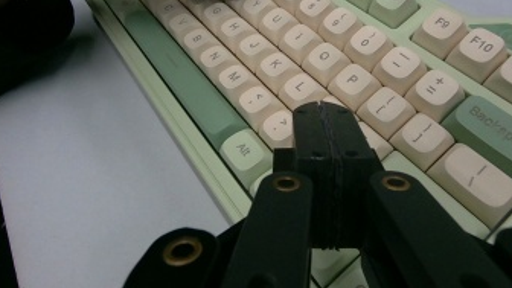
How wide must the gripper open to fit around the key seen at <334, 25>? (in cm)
About 1.8 centimeters.
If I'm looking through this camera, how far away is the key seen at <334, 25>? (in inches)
6.4 inches.
